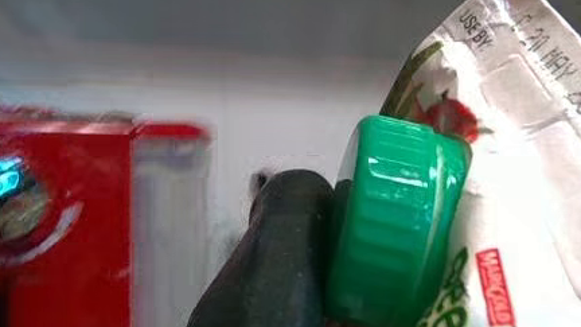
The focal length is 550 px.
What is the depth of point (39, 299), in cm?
32.8
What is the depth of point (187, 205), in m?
0.414
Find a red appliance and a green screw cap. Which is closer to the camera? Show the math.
Red appliance: pixel (43, 257), depth ≈ 32.9 cm
Green screw cap: pixel (394, 217), depth ≈ 6.5 cm
Depths: 6.5 < 32.9
Closer: green screw cap
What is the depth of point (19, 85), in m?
0.538
